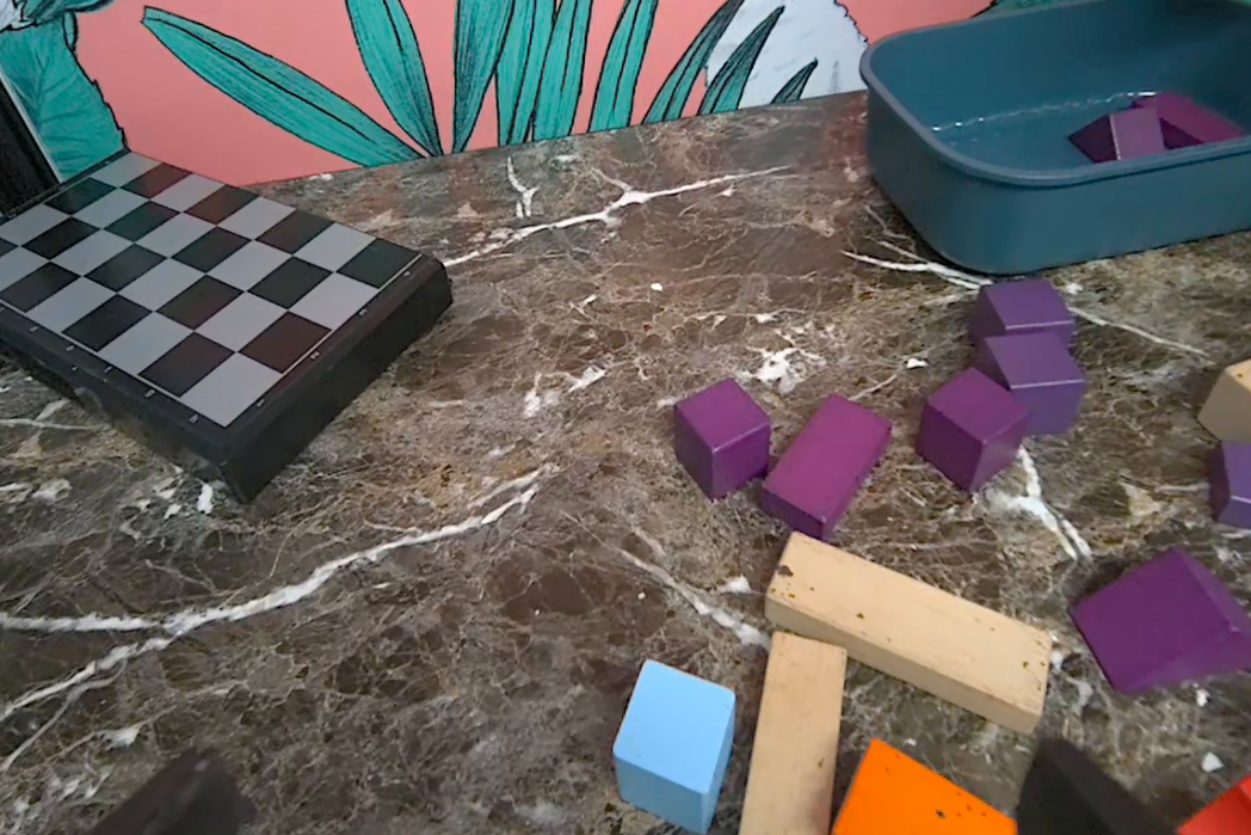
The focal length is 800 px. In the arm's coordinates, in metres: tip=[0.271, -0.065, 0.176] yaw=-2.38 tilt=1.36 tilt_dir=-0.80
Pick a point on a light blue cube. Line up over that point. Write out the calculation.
Light blue cube: pixel (678, 729)
Spot straight below the gripper: below the image
Offset right in the image ≈ 0.008 m
Offset up in the image ≈ 0.070 m
Image right, in the arm's axes = (cos(yaw), sin(yaw)) = (cos(-2.38), sin(-2.38)) = (-0.724, -0.690)
Image up, in the arm's axes = (-sin(yaw), cos(yaw)) = (0.690, -0.724)
Move = offset right × image right + offset up × image up = 0.008 × (-0.724, -0.690) + 0.070 × (0.690, -0.724) = (0.043, -0.056) m
New position = tip + move = (0.271, -0.065) + (0.043, -0.056) = (0.314, -0.121) m
Length of the move = √(0.043² + (-0.056)²) = 0.071 m
Lined up before the move (within 0.02 m)? 0.071 ≥ 0.02, so no
